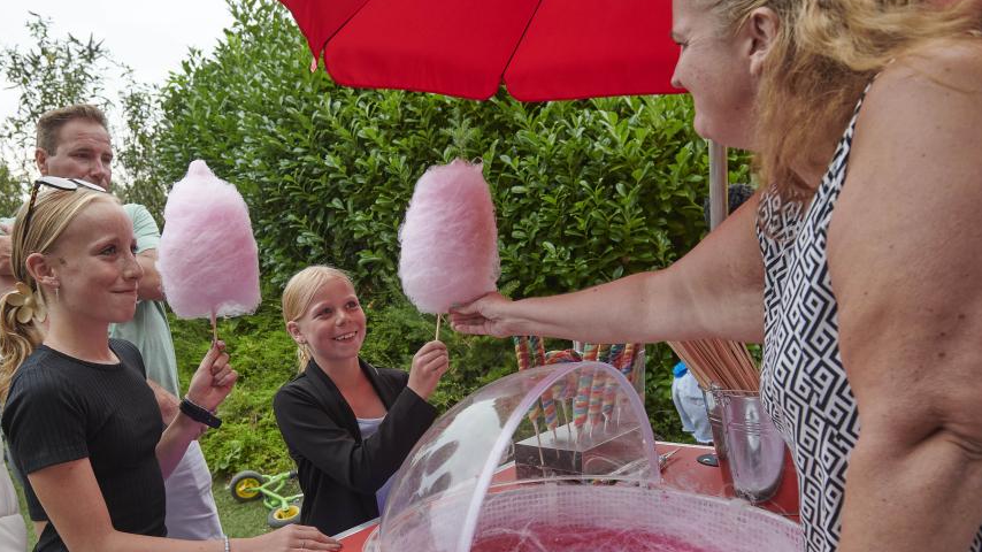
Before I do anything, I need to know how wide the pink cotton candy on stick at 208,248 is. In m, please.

0.18 m.

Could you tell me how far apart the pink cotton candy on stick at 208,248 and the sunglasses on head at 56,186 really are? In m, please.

0.29 m.

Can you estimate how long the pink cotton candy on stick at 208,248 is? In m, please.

0.31 m.

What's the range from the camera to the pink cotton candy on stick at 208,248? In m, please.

1.86 m.

